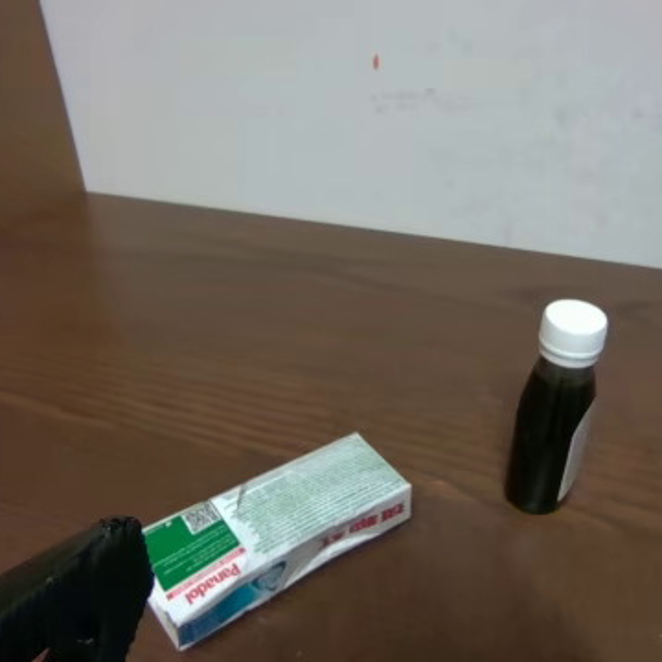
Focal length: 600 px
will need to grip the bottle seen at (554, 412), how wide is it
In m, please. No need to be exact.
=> 0.03 metres
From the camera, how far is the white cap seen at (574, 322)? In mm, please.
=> 270 millimetres
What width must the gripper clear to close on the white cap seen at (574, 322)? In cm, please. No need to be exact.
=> 3 centimetres
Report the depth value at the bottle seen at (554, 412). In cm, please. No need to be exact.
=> 29 centimetres
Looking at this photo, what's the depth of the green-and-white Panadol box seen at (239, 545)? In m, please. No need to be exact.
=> 0.26 metres
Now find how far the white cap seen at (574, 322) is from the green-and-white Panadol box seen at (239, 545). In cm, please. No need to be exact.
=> 18 centimetres
